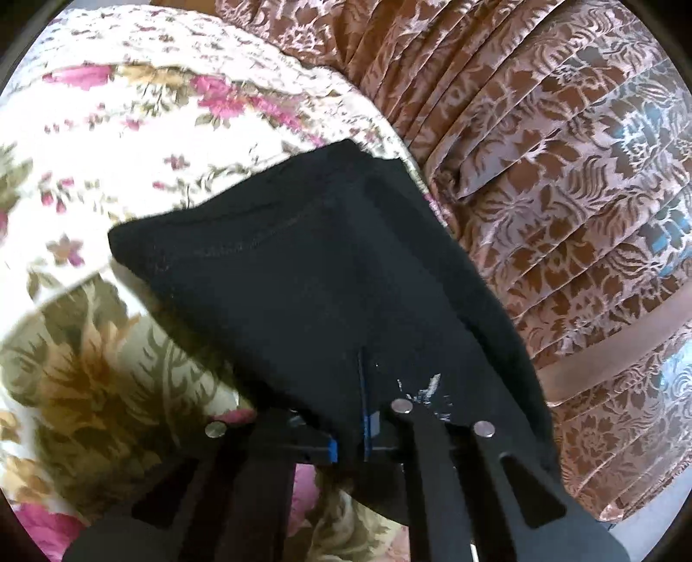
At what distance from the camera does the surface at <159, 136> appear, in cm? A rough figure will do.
Approximately 10cm.
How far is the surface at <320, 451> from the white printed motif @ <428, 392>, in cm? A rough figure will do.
Approximately 11cm.
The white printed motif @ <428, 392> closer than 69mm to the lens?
No.
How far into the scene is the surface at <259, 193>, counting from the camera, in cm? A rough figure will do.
Approximately 14cm.
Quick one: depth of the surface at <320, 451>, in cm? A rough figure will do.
Approximately 7cm.
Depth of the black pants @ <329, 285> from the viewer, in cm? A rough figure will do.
Approximately 14cm.
